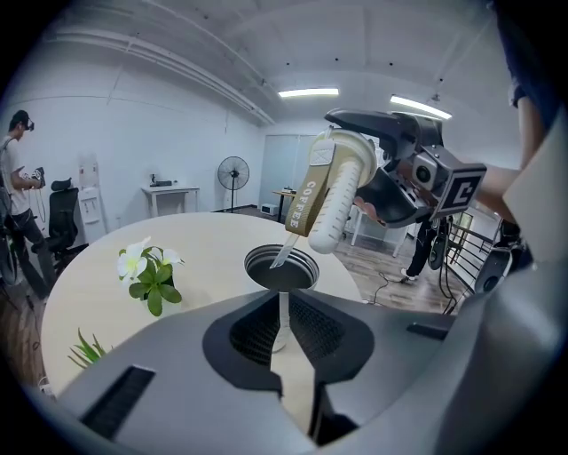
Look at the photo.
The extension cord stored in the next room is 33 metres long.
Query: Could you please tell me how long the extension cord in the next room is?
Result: 33 metres
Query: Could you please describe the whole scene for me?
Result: A gripper is working over a round, light-coloured table in a white-walled room, with a potted plant with white flowers nearby. Another gripper device is raised above the table beside a cup-like item marked "COFFEE". In the background there are a standing fan, a small desk, an office chair and a person wearing a headset.
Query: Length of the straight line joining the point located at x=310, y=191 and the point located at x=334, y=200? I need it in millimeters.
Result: ~25 mm
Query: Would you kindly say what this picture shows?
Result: It shows a wide-angle view from a gripper at a round table in a bright room, with a flowering plant, a second gripper device and people in the background.
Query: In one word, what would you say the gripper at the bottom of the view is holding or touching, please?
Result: Cup
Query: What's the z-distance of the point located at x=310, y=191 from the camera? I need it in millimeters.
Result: ~116 mm
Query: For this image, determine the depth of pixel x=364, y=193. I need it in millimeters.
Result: ~147 mm
